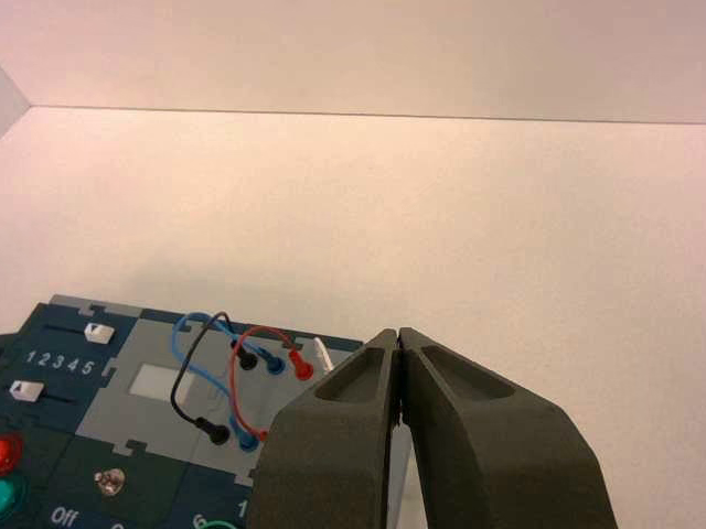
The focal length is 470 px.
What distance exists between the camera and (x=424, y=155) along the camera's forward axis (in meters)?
0.575

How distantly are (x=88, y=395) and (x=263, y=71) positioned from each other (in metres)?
0.453

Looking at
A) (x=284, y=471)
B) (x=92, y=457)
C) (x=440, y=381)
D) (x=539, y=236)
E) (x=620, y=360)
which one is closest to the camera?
(x=284, y=471)

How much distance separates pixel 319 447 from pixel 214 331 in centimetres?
32.9

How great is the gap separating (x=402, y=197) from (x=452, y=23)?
197 millimetres

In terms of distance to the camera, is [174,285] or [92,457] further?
[174,285]

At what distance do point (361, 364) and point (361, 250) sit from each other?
0.400 meters

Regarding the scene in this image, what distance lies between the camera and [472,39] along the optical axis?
20.38 inches

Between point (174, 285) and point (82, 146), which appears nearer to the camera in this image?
point (174, 285)

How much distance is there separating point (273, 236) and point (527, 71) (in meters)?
0.349

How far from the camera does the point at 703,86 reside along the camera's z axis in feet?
1.605

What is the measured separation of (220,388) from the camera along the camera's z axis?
1.115 ft

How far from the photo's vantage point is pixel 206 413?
343 millimetres

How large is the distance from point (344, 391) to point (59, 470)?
1.128 feet

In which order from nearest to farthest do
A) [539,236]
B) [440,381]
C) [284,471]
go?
[284,471] < [440,381] < [539,236]

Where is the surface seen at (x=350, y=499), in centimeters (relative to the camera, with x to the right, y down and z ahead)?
(0.0, 3.5, 6.9)

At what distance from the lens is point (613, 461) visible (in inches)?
13.43

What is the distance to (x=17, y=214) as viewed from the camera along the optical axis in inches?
25.65

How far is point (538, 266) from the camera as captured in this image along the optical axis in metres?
0.454

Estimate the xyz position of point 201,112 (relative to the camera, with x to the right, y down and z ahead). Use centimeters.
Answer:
(-22.9, -23.0, 71.7)

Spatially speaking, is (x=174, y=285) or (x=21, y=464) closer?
(x=21, y=464)

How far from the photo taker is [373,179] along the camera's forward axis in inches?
22.31

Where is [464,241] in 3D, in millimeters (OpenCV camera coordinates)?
(118, -24, 488)
